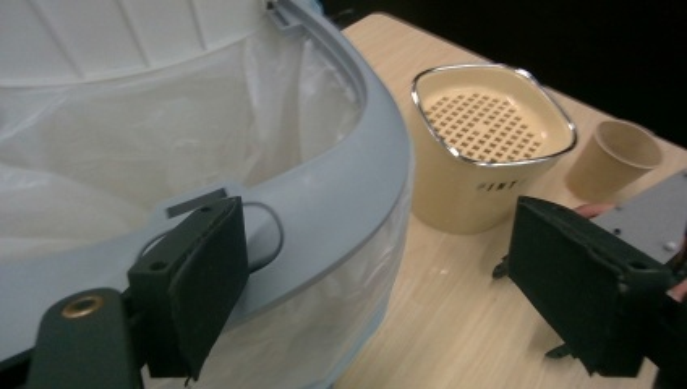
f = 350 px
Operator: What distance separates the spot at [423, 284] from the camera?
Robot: Looks like 37cm.
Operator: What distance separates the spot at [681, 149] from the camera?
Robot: Looks like 51cm.
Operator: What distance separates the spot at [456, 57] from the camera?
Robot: Looks like 62cm.
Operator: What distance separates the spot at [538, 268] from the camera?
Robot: Looks like 8cm.
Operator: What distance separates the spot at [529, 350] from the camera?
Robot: Looks like 33cm.
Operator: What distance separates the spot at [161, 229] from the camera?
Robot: Looks like 9cm.
